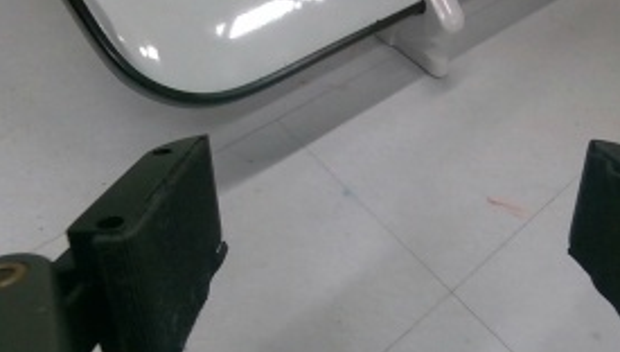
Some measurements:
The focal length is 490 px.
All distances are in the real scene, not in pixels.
**Distance of pixel (348, 179) relative to pixel (50, 244)? A rough figure will do.**
10 centimetres

**Give me the range from the camera to pixel (50, 244). A rough figure will do.**
16 centimetres

**Is pixel (262, 19) nearer to the point the photo was taken from than pixel (32, 53)? Answer yes or no.**
yes

**depth from camera for pixel (346, 16)
A rough figure will do.**
17 centimetres

**how far away is pixel (32, 53) from pixel (111, 319)
A rough figure will do.**
17 centimetres

